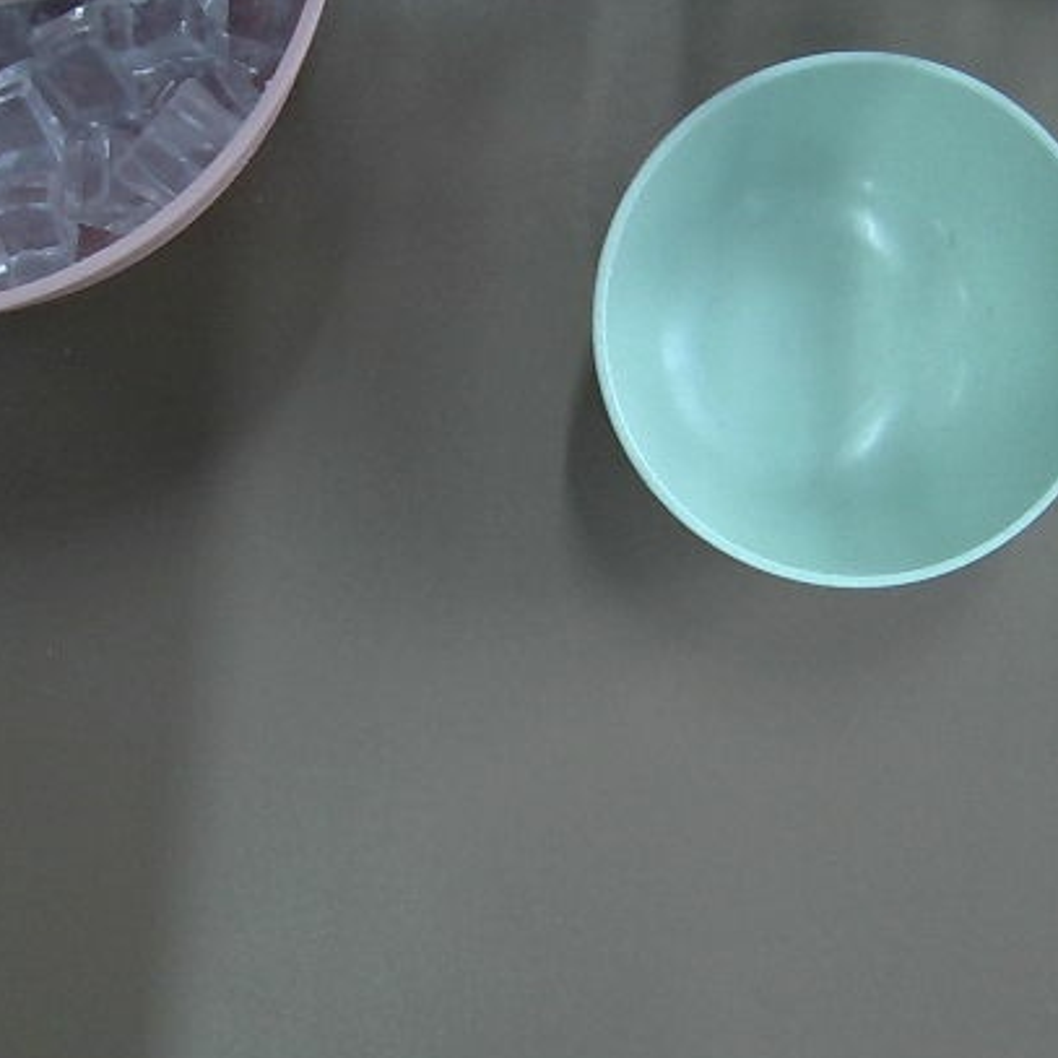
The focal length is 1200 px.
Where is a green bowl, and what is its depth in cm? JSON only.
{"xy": [859, 321], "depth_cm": 35.4}
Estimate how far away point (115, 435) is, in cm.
35.2
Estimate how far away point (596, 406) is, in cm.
35.8
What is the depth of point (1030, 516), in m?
0.308
